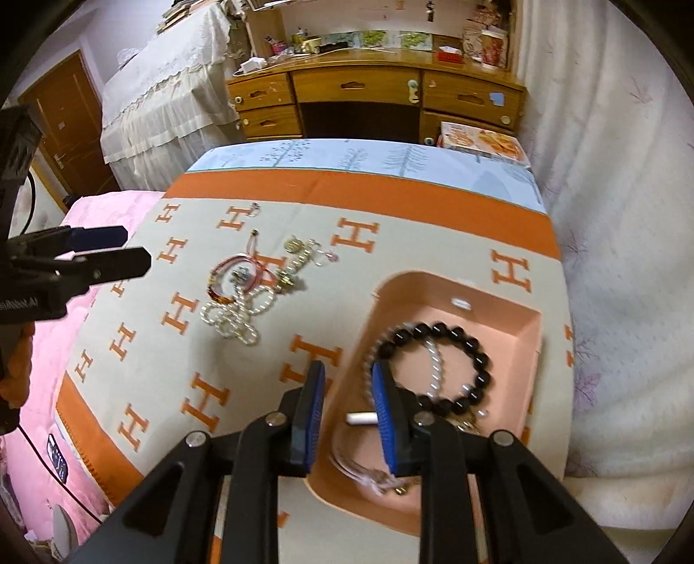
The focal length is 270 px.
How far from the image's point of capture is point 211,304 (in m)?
0.26

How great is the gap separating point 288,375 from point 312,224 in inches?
6.94

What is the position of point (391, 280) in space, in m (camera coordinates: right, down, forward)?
(0.032, -0.014, 0.197)

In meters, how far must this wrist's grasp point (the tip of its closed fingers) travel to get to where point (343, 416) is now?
0.08

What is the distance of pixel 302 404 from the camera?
88mm

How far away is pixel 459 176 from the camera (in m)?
0.33

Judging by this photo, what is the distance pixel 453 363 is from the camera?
203 mm

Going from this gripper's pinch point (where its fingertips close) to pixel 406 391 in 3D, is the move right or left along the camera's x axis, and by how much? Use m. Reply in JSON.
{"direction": "right", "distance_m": 0.022}

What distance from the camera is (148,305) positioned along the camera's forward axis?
0.905 feet

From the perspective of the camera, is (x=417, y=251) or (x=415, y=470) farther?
(x=417, y=251)

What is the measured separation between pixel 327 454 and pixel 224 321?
0.17 m

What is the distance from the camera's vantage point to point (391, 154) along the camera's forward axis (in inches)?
14.70

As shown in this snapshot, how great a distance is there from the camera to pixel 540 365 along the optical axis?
19.0cm

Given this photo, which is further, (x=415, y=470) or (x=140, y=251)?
(x=140, y=251)

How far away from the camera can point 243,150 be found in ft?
1.47

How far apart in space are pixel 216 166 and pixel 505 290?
52.8 cm

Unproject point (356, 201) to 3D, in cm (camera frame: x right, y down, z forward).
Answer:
(1.0, -12.2, 31.6)

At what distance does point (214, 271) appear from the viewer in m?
0.28

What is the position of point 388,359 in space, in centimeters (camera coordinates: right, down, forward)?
(3.2, 4.8, 20.6)

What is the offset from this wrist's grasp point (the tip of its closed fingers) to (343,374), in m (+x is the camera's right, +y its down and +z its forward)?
(-0.004, 0.012, 0.037)

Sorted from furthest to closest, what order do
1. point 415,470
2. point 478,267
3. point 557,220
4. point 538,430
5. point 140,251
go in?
point 557,220
point 478,267
point 538,430
point 140,251
point 415,470

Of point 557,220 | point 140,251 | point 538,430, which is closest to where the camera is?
point 140,251

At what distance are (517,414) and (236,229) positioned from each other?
35.9 centimetres

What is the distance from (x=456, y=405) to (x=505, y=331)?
88 mm

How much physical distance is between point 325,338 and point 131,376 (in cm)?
24.5

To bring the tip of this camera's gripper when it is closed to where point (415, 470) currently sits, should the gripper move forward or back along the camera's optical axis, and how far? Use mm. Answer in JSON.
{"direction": "back", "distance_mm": 62}

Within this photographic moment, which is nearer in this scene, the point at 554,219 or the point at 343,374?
the point at 343,374
